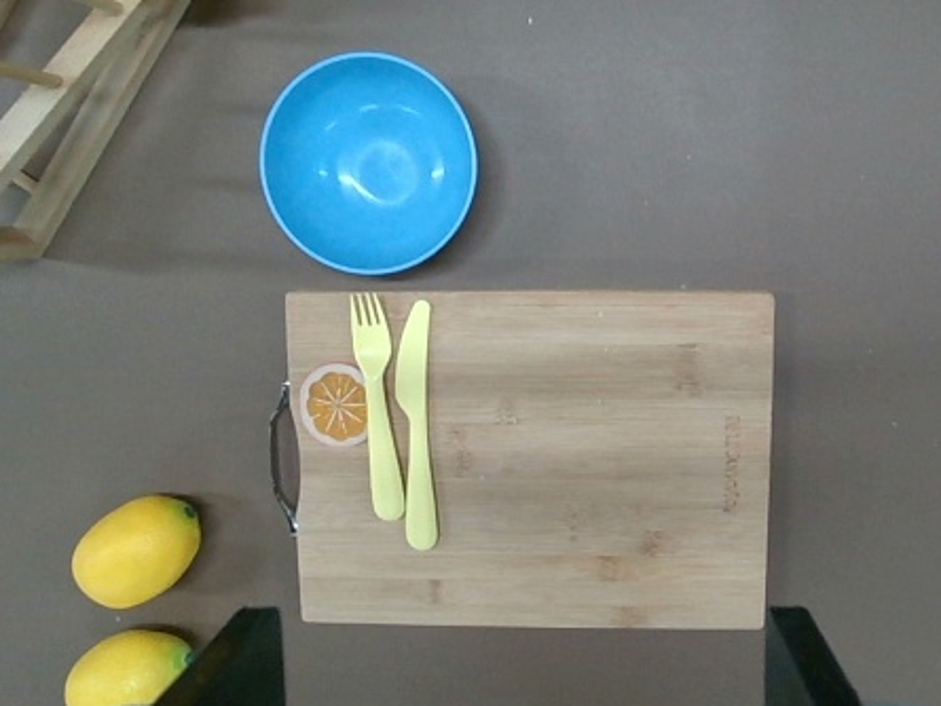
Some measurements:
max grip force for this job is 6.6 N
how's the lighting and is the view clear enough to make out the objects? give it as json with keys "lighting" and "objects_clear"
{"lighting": "even indoor light with soft shadows", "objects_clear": true}
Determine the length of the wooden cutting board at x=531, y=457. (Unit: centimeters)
34.4
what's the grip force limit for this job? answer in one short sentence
the grip force limit is 6.6 N.
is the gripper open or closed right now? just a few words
it's open
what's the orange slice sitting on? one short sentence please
the orange slice is on the wooden cutting board.
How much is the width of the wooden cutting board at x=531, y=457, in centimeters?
23.5
